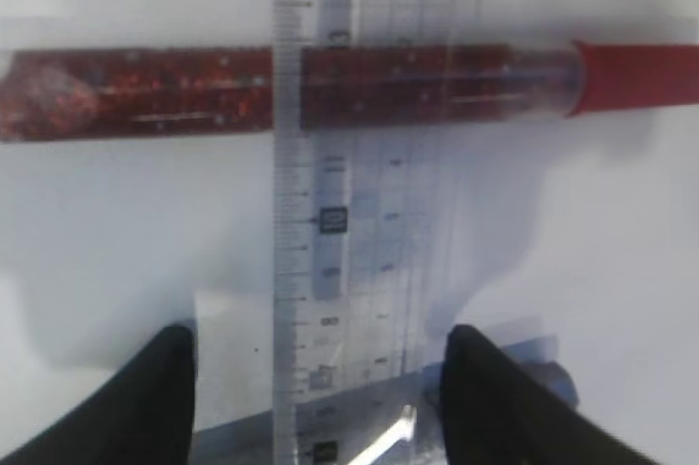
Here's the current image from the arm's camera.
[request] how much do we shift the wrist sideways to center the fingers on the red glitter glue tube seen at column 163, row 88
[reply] Left: 1.0 inches
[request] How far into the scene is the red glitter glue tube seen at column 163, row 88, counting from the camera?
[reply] 3.7 inches
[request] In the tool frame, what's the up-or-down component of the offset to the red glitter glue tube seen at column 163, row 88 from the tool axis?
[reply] Up: 2.2 inches
